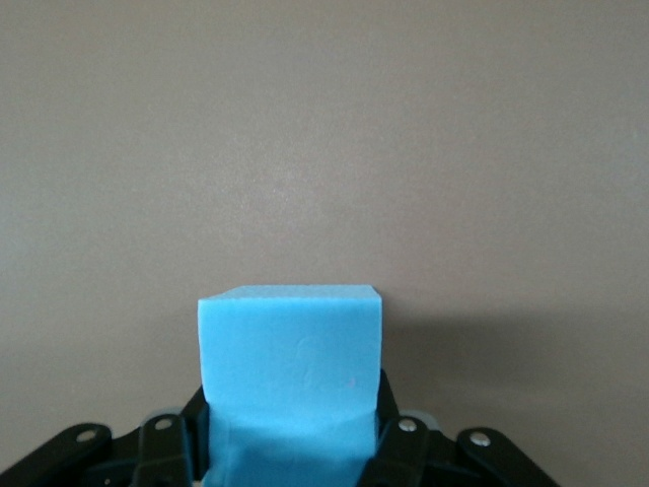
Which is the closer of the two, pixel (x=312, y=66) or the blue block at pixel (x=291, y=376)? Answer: blue block at pixel (x=291, y=376)
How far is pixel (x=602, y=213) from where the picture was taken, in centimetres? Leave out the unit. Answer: 17.7
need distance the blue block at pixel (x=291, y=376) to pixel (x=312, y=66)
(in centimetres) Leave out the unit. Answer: 14.5
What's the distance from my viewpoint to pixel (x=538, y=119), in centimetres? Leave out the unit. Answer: 18.1
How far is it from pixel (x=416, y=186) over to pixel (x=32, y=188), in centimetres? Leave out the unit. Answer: 19.3
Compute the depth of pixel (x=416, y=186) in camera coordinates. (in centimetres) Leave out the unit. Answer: 18.4
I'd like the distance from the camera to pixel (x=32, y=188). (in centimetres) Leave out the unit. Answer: 19.9
